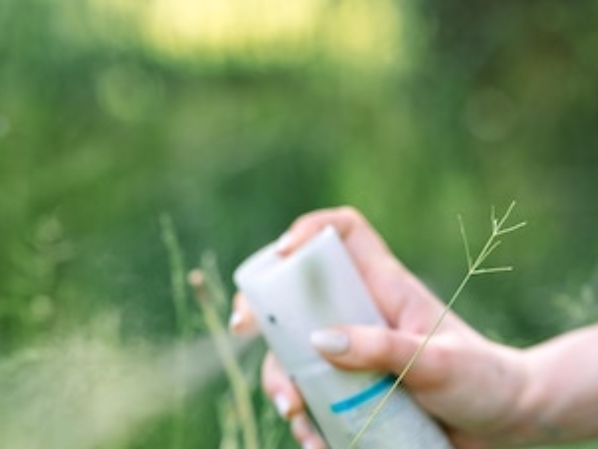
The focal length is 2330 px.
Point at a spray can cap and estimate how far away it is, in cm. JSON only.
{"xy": [304, 295], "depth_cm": 88.5}
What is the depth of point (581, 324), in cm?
101.0
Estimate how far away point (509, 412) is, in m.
0.956
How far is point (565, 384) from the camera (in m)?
0.967
